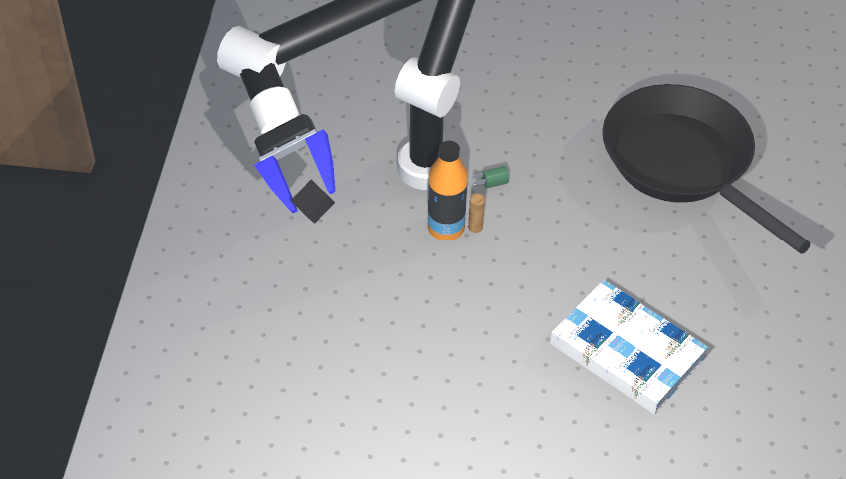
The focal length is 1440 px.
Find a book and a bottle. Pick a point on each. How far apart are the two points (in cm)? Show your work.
Book: pixel (629, 346), depth ≈ 202.7 cm
Bottle: pixel (447, 194), depth ≈ 210.2 cm
Difference across the image ≈ 33.4 cm
Depth difference = 210.2 - 202.7 = 7.5 cm
Total distance = sqrt(difference across the image^2 + depth difference^2) = sqrt(33.4^2 + 7.5^2) = 34.2 cm
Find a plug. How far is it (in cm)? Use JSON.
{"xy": [493, 177], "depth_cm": 223.5}
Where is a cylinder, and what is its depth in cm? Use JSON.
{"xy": [476, 213], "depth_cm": 215.8}
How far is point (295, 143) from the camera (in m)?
1.977
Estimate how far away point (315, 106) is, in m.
2.363
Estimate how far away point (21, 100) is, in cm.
329.8
